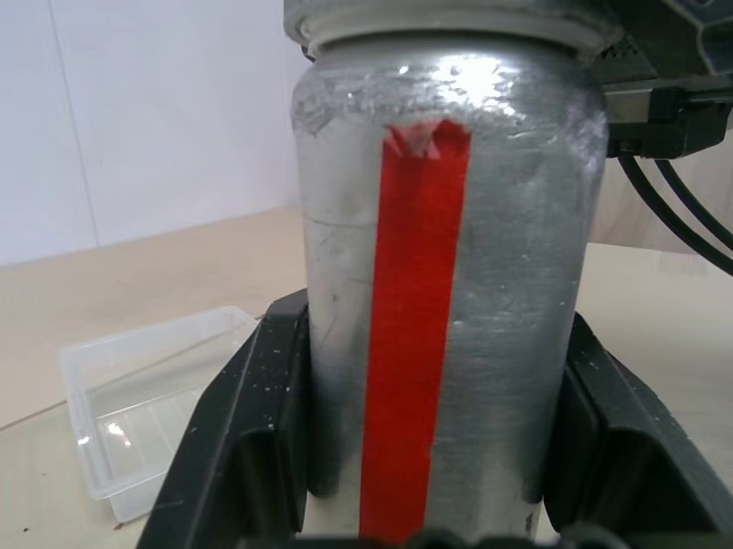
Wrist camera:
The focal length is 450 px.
Query: delta depth the box located at column 138, row 405 vs point column 458, row 512 (centimeters)? Number only.
Result: 20.5
Query: delta depth point column 33, row 407 vs point column 573, row 331 (centimeters)? Number only.
Result: 19.4
Query: What's the distance between point column 446, row 518 and the box located at column 138, row 405 (centimeters)? Number only.
Result: 25.8
Query: Taking 4 cm as the threshold, is point column 446, row 518 beyond it from the camera? Yes or no?
Result: yes
Query: depth from camera for point column 479, row 445
Report lengths in centimeters. Number only.
Result: 6.2
